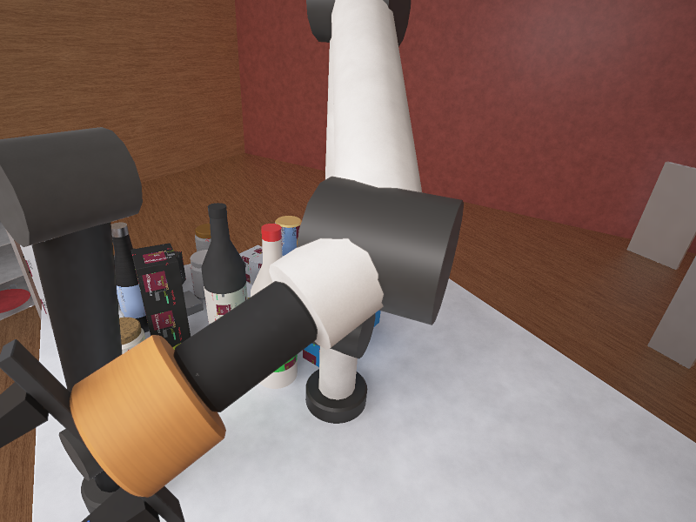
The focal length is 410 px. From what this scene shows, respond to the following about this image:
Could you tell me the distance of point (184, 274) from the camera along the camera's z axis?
1.015m

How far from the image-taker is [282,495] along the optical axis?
0.564 metres

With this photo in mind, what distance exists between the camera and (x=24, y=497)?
51.63 inches

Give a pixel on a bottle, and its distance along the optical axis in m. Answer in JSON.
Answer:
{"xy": [127, 276], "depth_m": 0.772}

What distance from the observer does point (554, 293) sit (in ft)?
8.475

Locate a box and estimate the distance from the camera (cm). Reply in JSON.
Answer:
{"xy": [162, 292], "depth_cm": 72.3}

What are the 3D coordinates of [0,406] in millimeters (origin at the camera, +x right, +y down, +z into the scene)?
(-149, 63, 175)

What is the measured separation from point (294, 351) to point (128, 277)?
0.669m

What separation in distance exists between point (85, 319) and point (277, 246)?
0.313m

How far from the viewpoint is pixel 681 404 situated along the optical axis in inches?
71.80

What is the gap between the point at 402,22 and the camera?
0.435m

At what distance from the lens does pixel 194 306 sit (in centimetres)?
89.9

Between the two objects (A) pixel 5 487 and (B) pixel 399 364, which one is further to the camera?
(A) pixel 5 487

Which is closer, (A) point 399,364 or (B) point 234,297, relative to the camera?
(B) point 234,297

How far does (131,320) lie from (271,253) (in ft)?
0.897

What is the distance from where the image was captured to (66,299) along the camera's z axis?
1.047 feet

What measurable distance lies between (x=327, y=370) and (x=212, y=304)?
248 mm

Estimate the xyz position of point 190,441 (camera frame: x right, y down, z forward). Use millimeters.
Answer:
(-74, 85, 192)

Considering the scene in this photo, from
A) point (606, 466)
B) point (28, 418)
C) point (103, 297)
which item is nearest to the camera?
point (28, 418)
